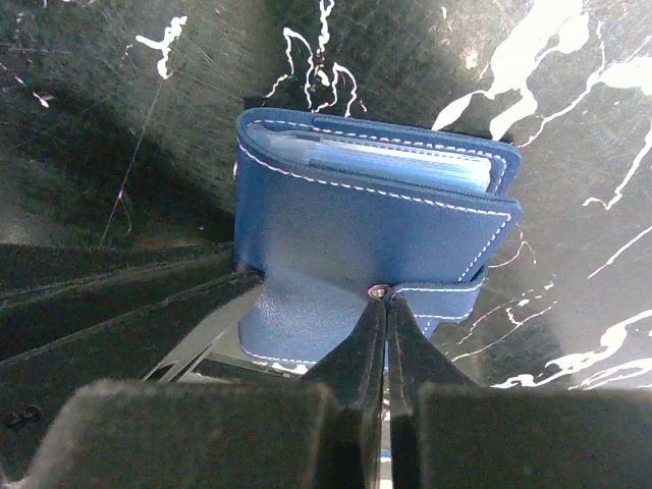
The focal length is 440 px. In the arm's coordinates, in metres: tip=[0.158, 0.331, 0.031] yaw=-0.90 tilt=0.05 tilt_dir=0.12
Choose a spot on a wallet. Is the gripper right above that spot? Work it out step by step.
Wallet: at (377, 214)
Going straight down, the gripper lands at: (384, 265)
Gap right in the picture ≈ -0.002 m
Gap up in the picture ≈ 0.041 m
Picture right, in the arm's axes = (cos(yaw), sin(yaw)) = (cos(-0.90), sin(-0.90)) = (0.622, -0.783)
Picture up, in the arm's axes = (-sin(yaw), cos(yaw)) = (0.783, 0.622)
Move = gap right · picture right + gap up · picture up = -0.002 · (0.622, -0.783) + 0.041 · (0.783, 0.622) = (0.031, 0.027) m
New position = tip + move = (0.158, 0.331) + (0.031, 0.027) = (0.189, 0.358) m
Length of the move = √(0.031² + 0.027²) = 0.041 m
Lined up (within 0.02 m)? 0.041 ≥ 0.02, so no
